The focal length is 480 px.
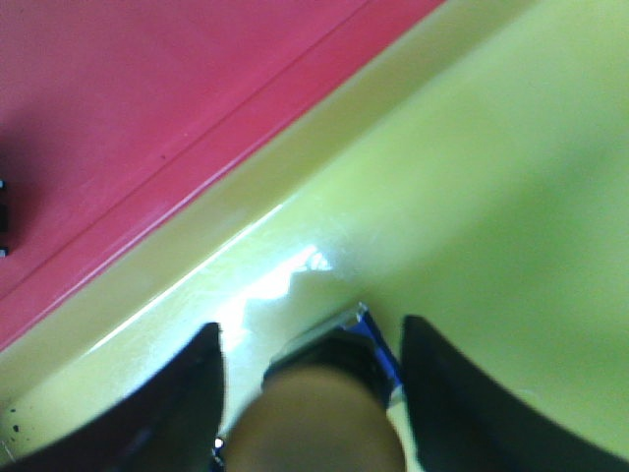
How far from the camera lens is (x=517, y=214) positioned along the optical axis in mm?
171

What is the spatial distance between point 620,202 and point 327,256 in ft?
0.33

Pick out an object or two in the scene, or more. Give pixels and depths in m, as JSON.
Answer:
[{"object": "yellow tray", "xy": [472, 197], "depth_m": 0.173}, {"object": "yellow button", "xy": [318, 418], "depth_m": 0.094}]

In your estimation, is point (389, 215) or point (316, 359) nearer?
point (316, 359)

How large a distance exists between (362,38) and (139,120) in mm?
90

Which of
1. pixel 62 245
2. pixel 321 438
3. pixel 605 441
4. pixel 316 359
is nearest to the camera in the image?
pixel 321 438

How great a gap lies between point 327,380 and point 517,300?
98 millimetres

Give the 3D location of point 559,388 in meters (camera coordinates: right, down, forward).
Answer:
(0.085, 0.056, 0.168)

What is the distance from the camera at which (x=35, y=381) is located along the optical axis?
0.612 ft

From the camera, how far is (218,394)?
106 mm

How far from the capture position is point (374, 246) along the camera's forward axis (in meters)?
0.18

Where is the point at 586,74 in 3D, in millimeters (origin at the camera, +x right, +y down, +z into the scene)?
(95, -52, 168)

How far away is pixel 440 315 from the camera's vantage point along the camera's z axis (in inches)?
6.83

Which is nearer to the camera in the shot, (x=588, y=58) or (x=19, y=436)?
(x=588, y=58)

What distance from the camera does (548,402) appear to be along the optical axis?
0.552 feet

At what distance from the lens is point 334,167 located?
0.18 metres

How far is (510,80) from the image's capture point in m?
0.17

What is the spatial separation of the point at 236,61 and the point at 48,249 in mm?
104
